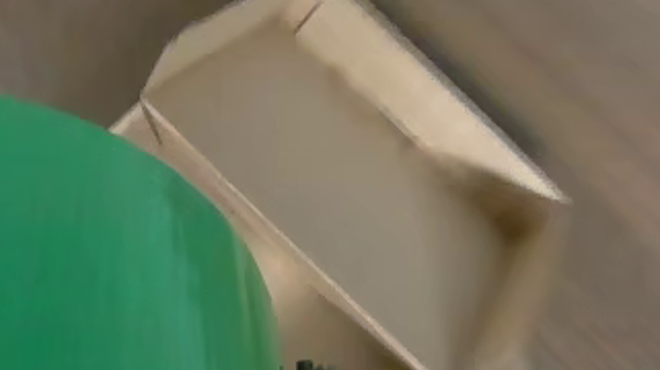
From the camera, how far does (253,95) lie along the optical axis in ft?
1.15

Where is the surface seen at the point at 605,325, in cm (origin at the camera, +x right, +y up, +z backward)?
(16.8, -8.6, -43.0)

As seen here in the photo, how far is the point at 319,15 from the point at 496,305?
191mm

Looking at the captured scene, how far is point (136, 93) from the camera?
399 mm

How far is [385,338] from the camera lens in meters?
0.30

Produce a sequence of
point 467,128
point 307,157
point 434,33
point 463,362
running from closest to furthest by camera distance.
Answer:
point 463,362 < point 307,157 < point 467,128 < point 434,33

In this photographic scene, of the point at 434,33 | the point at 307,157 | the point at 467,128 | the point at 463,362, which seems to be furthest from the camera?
the point at 434,33

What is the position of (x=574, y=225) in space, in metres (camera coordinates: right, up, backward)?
(0.152, -0.025, -0.433)

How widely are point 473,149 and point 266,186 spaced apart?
14.0 cm

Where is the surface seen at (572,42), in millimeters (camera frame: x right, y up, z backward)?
(157, 94, -447)

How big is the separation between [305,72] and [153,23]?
10.2 cm

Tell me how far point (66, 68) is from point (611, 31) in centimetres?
35.2

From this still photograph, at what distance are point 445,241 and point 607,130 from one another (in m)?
0.15

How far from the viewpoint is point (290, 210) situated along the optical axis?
0.32 metres

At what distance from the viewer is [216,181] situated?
305mm

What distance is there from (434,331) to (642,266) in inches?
7.39

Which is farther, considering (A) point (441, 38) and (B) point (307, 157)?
(A) point (441, 38)

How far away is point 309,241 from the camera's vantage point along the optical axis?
12.20 inches

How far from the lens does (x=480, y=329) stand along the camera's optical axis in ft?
1.12

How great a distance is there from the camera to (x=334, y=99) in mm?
397

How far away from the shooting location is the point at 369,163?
37.7 cm

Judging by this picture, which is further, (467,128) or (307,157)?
(467,128)
